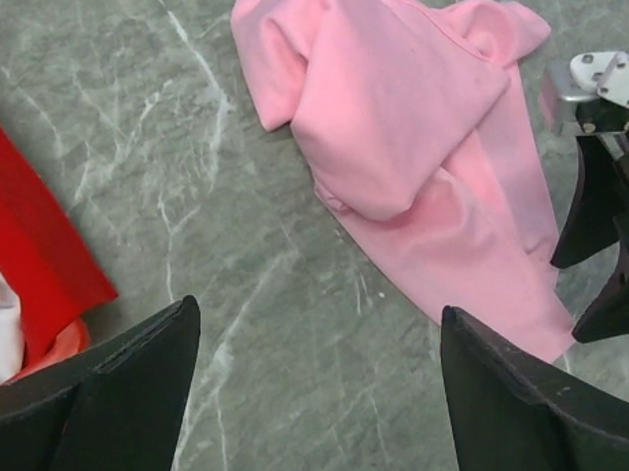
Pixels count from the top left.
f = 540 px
[request] How far away from the viewer does the spot at x=558, y=405 sit? (Unit: cm) A rough figure will do.
[reply] 8
[request] Distance between the spot at x=242, y=368 and the spot at x=213, y=383 please
(Unit: cm) A rough figure will do.
[reply] 2
[request] Looking at this photo, is the spot at x=242, y=368 farther from the camera than the spot at x=484, y=155?
[reply] No
[request] Tell me how far into the scene the spot at x=397, y=139 sits, measured from the camera. (Unit: cm) A rough figure will do.
[reply] 37
[request] Is the spot at x=291, y=202 nearer than 94 cm to the camera or not?
[reply] Yes
[request] I'd like the distance from the camera to the spot at x=213, y=383. (Unit: cm) A rough figure will do.
[reply] 35
[request] Tell me how far into the scene the spot at x=55, y=214 sits, measured from the camera. (Unit: cm) A rough figure will do.
[reply] 34
